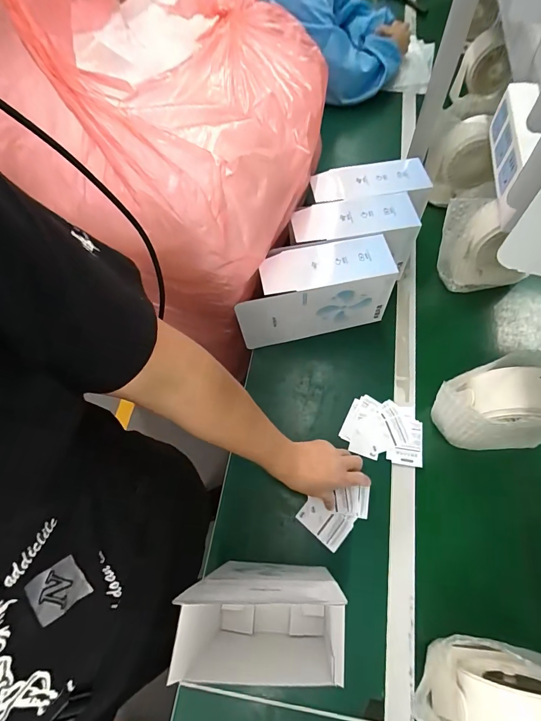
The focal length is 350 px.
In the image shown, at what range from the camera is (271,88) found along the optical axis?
54.4cm

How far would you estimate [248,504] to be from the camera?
23.85 inches

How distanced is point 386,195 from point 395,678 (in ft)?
2.655

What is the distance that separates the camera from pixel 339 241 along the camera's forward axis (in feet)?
2.097

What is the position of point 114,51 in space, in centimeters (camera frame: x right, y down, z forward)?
(-23.3, -46.6, 54.7)

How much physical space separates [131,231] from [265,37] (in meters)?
0.416

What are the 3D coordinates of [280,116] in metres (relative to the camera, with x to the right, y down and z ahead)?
(0.018, -0.375, 0.541)

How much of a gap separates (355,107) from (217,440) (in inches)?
44.61

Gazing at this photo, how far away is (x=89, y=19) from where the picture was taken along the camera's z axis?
0.642m

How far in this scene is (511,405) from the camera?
0.487m

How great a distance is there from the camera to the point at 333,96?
104.9 cm

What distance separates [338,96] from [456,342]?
83.9 centimetres

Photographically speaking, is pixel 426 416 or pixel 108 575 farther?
pixel 426 416

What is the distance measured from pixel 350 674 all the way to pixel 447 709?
0.457 feet

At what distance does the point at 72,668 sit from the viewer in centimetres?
26.1

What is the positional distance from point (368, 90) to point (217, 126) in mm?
838

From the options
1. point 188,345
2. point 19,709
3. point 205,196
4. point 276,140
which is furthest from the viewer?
point 276,140

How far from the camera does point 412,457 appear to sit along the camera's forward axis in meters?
0.618

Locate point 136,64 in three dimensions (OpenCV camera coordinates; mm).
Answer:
(-206, -461, 562)

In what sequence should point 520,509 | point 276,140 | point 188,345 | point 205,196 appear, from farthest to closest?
point 520,509
point 276,140
point 205,196
point 188,345

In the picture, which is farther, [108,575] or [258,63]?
[258,63]

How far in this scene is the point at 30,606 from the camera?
233 mm
